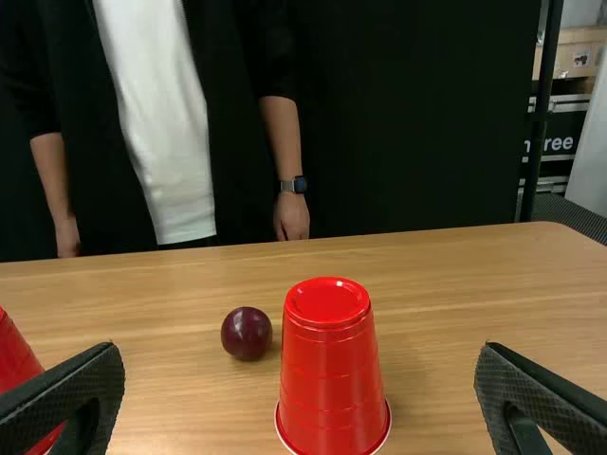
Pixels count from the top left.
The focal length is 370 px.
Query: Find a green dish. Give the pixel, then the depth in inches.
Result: No green dish visible
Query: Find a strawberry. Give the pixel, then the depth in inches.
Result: Not in this picture
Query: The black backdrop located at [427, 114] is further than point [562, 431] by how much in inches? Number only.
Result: 28
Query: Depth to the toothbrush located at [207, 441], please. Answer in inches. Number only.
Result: No toothbrush in this image
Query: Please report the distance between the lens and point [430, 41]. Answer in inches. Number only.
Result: 28
